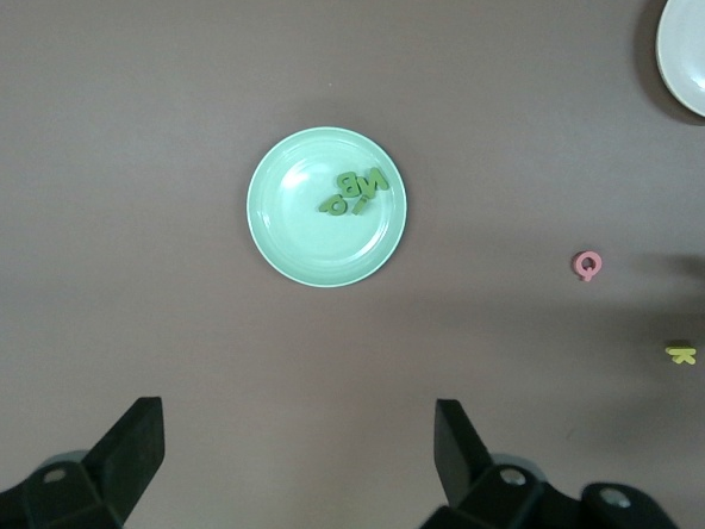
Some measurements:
**Question:** Sideways adjustment for the plate @ (336, 246)? (Unit: centimetres)
**Answer:** Right 2.1 cm

**Question:** How much reach is still needed along the approach axis to get level with the plate @ (336, 246)? (Unit: centimetres)
**Answer:** About 44.1 cm

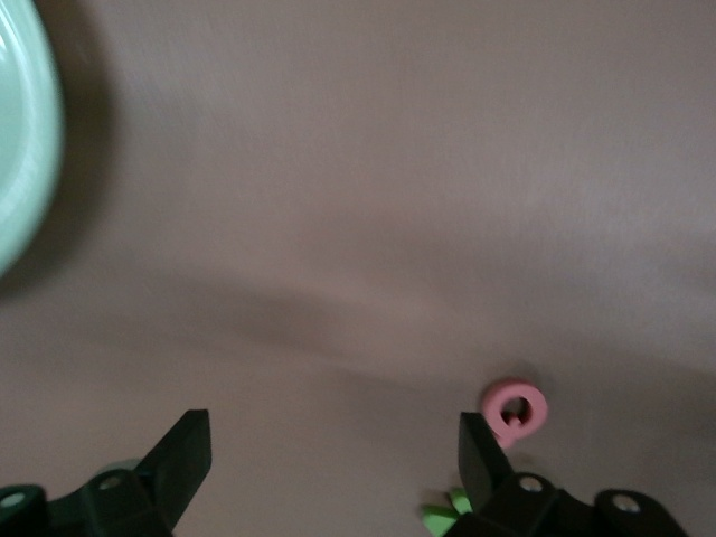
**Question:** Sideways adjustment for the green plate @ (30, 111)? (Unit: centimetres)
**Answer:** Left 12.6 cm

**Question:** How much reach is still needed along the approach axis to get level with the green plate? (Unit: centimetres)
**Answer:** About 2.4 cm

